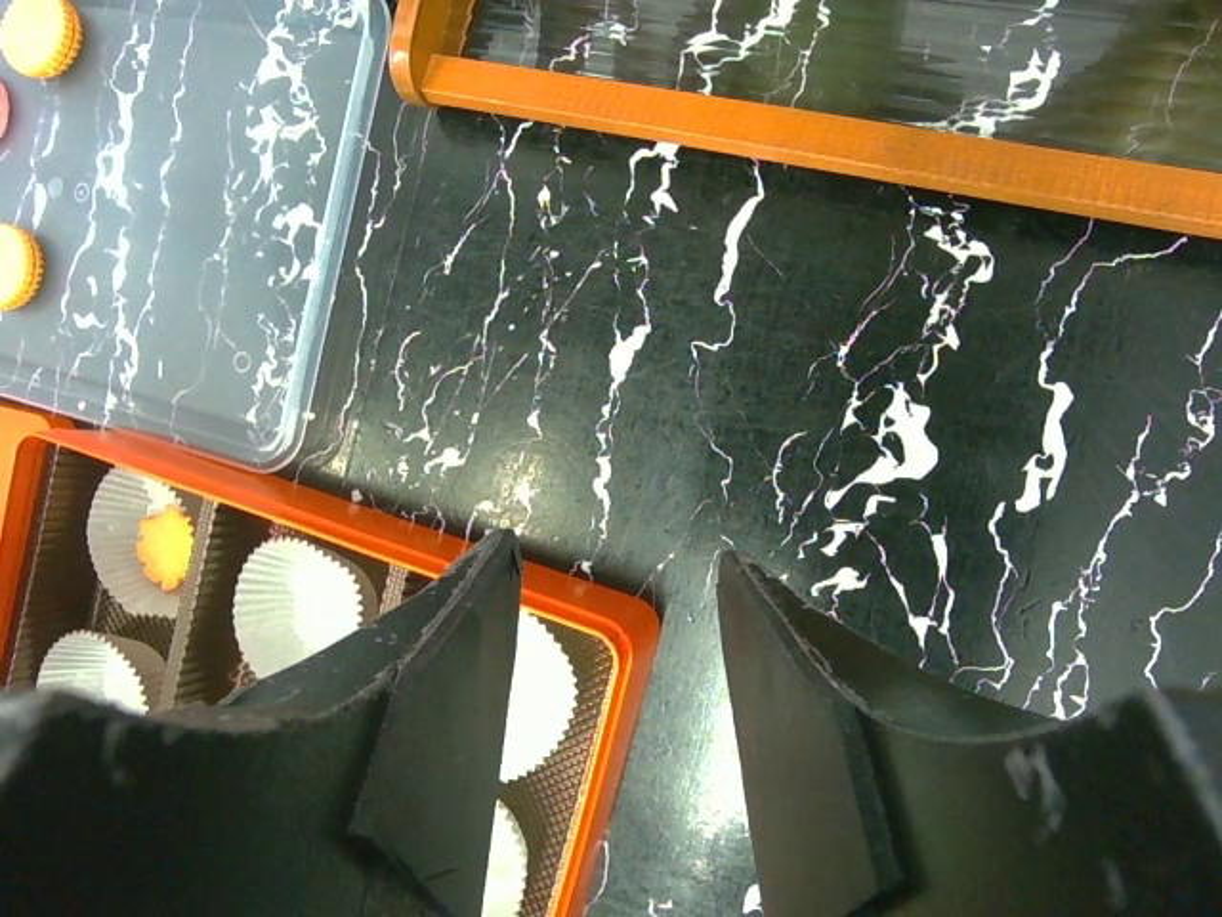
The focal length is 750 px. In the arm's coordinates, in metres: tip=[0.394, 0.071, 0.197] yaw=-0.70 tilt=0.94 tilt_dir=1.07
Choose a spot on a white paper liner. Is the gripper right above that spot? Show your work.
White paper liner: at (117, 669)
Going straight down, the gripper lands at: (725, 530)
Offset right in the image ≈ -0.301 m
Offset up in the image ≈ -0.069 m
Image right, in the arm's axes = (cos(yaw), sin(yaw)) = (cos(-0.70), sin(-0.70)) = (0.765, -0.644)
Image up, in the arm's axes = (-sin(yaw), cos(yaw)) = (0.644, 0.765)
Move = offset right · image right + offset up · image up = -0.301 · (0.765, -0.644) + (-0.069) · (0.644, 0.765) = (-0.275, 0.141) m
Target = tip + move = (0.394, 0.071) + (-0.275, 0.141) = (0.119, 0.212) m
Distance to move = √((-0.275)² + 0.141²) = 0.309 m
Lined up (within 0.02 m)? 0.309 ≥ 0.02, so no
